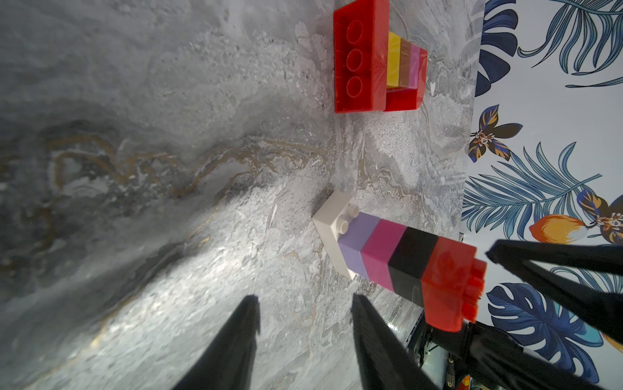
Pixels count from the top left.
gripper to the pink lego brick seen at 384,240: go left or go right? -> Looks like right.
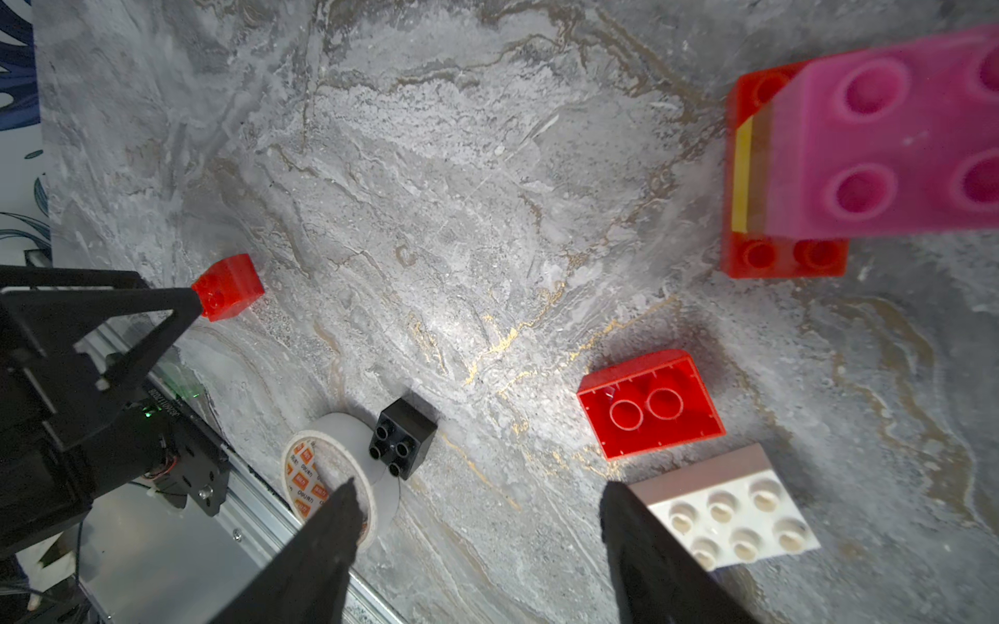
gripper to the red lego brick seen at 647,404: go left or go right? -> Looks like right.
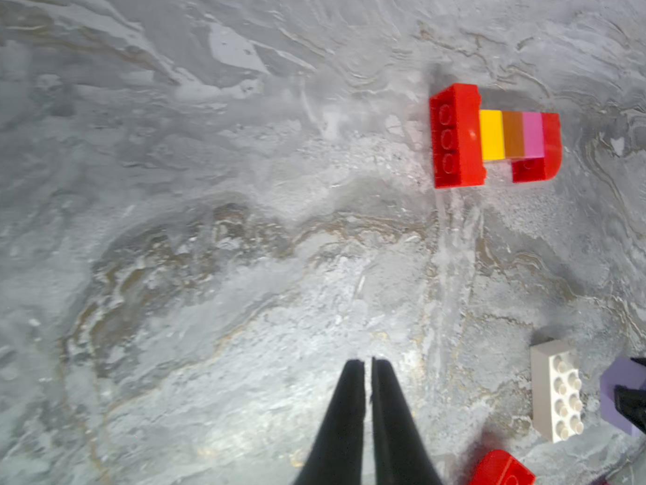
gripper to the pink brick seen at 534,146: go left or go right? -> Looks like right.
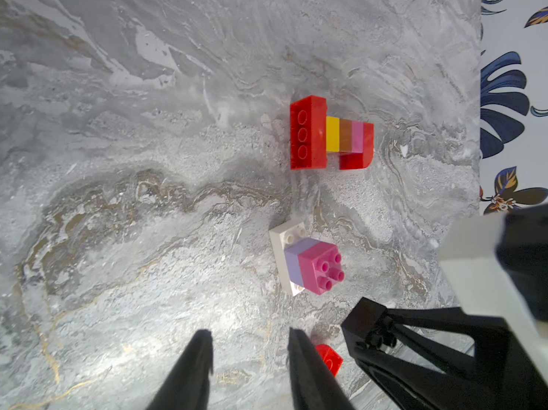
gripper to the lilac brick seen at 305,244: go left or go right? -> Looks like right.
